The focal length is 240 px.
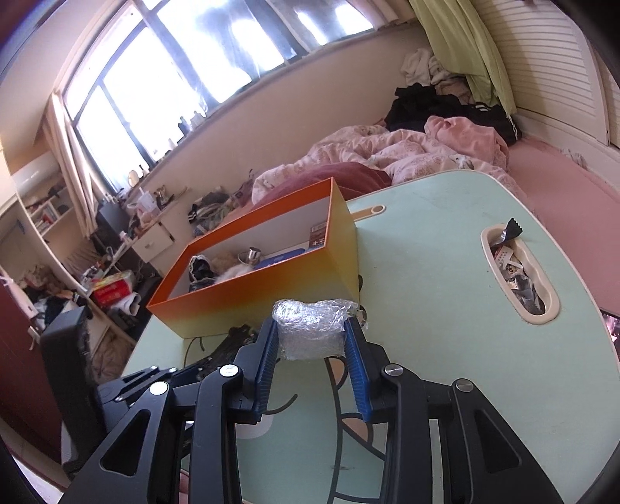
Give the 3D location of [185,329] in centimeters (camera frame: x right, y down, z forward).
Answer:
(-19.0, 10.1, 29.8)

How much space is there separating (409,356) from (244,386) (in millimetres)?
153

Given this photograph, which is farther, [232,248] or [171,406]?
[232,248]

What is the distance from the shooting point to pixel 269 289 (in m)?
0.219

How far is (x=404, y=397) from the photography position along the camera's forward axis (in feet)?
0.199

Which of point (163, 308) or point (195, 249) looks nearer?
point (163, 308)

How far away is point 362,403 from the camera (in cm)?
7.0

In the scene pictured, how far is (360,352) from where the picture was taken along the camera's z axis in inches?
3.43

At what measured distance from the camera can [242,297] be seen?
0.233 m

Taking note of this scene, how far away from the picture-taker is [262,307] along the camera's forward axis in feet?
0.787

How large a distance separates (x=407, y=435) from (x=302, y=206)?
29.9 cm

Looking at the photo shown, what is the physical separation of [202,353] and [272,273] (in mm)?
187

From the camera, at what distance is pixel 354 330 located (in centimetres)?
10.5

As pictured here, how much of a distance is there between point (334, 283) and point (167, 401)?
168mm

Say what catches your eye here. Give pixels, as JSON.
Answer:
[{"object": "recessed tray", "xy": [542, 311]}, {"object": "green table", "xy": [426, 271]}]

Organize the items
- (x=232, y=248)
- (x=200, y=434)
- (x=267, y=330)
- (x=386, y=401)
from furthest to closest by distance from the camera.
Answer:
(x=232, y=248) > (x=267, y=330) > (x=386, y=401) > (x=200, y=434)

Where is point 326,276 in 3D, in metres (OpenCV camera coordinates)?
(0.007, 0.014, 0.204)

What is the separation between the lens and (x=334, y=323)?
0.119 m
